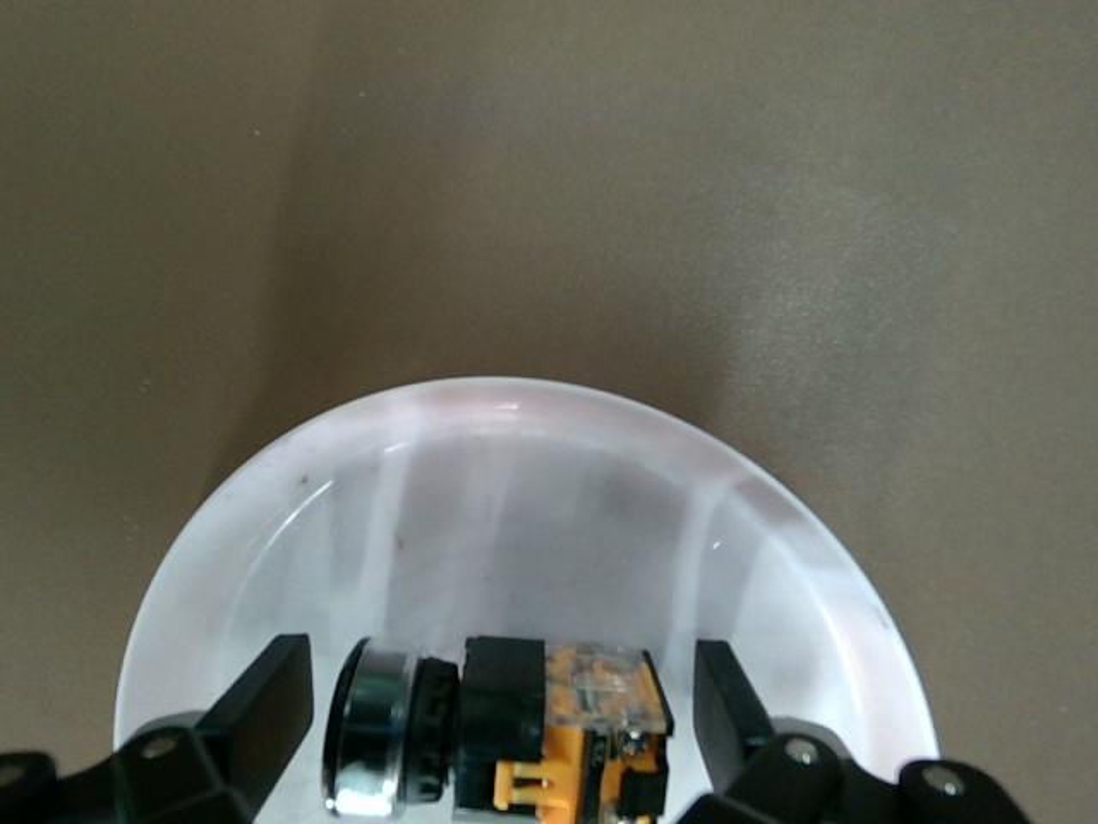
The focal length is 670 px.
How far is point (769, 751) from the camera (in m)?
0.106
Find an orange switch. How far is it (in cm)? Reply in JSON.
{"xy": [515, 730], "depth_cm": 12.9}
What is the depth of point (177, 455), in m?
0.173
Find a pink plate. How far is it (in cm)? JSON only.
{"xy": [515, 404], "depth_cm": 15.0}
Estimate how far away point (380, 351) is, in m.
0.163
